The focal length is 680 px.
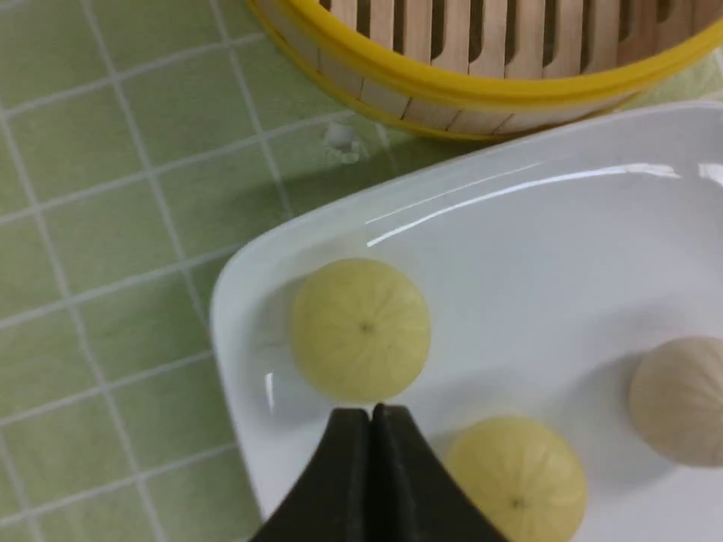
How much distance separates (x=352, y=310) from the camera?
0.813 feet

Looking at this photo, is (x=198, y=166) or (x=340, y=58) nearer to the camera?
(x=340, y=58)

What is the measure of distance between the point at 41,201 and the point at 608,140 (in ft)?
0.74

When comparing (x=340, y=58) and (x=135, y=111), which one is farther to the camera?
(x=135, y=111)

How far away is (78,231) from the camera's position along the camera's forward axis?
0.27 m

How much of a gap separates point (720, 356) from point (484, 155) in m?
0.12

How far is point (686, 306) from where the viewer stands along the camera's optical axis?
0.29m

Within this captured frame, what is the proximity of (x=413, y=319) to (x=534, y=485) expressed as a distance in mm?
75

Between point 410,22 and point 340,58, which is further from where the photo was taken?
point 410,22

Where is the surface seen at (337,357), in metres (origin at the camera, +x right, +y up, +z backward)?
(-0.009, -0.032, -0.248)

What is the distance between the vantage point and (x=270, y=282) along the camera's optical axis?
0.27m

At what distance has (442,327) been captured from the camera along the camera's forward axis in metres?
0.28

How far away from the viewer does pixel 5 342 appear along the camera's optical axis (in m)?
0.27

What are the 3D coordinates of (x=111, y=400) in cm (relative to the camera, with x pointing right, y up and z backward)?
(-10.2, -5.3, -27.5)

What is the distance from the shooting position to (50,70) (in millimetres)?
271

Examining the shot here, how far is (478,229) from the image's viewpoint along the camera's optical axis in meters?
0.28

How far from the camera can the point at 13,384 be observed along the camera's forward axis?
10.70 inches

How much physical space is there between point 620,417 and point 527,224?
9.0 centimetres

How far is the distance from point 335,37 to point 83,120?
0.12 m

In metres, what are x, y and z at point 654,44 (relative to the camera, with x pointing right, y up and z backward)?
(0.113, 0.088, -0.269)

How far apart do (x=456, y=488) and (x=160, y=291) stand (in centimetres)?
21.1
